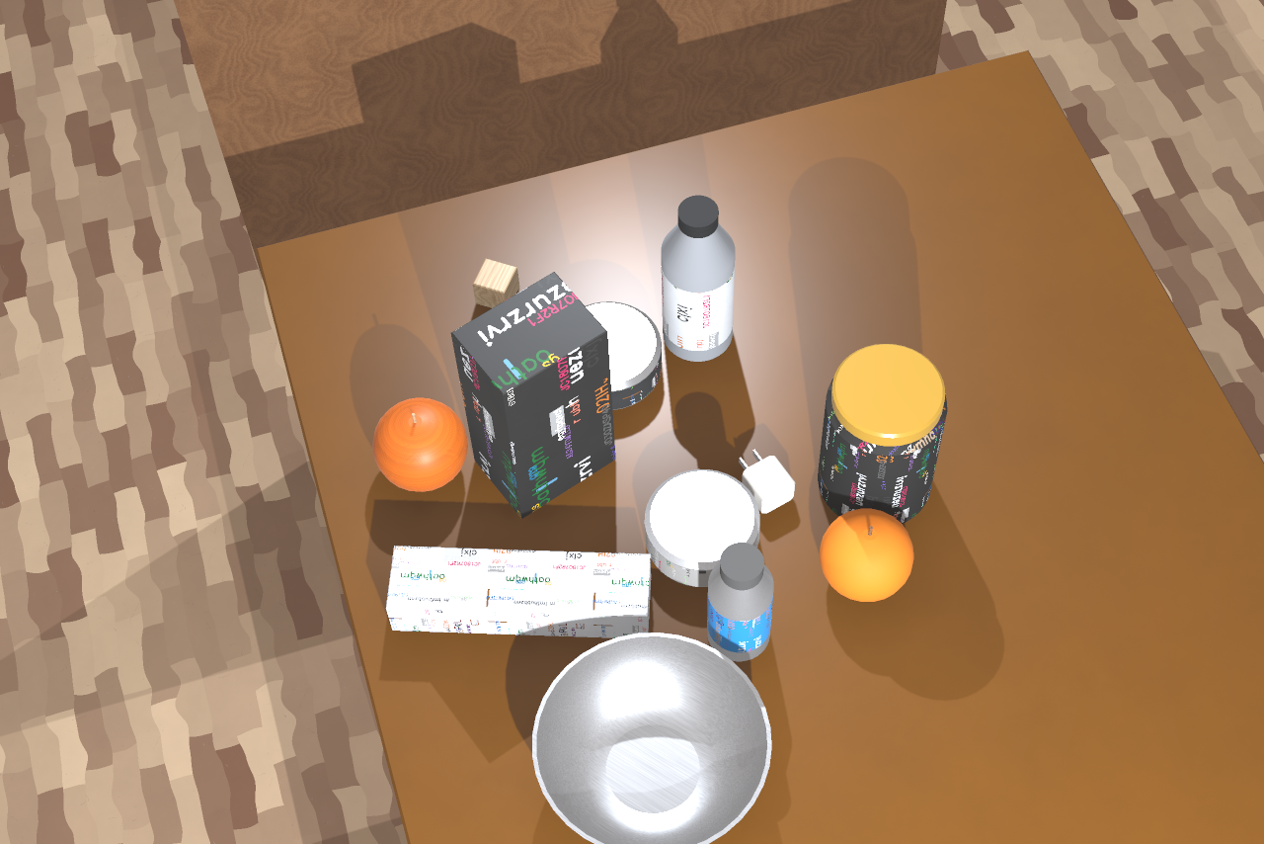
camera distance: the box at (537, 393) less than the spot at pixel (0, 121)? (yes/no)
yes
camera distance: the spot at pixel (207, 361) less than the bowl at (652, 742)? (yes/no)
no
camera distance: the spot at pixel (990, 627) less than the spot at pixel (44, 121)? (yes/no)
yes
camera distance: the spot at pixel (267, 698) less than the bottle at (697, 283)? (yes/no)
no
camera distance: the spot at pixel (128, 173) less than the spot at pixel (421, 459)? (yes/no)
no
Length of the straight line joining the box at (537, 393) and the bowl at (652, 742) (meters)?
0.26 meters
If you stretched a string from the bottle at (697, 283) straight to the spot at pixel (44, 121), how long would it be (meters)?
1.39 meters
